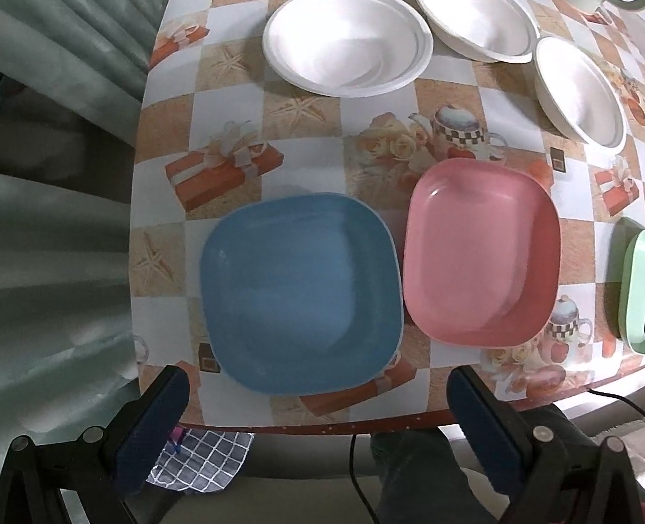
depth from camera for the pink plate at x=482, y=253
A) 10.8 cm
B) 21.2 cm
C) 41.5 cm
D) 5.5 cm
B
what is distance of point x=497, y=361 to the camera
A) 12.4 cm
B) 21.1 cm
B
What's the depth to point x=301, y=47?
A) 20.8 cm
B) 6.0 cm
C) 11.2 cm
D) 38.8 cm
A
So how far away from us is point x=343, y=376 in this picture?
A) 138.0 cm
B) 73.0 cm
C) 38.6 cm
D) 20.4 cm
D
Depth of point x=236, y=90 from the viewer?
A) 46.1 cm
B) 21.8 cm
B
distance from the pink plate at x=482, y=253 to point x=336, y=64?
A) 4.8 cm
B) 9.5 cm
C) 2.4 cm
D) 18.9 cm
D
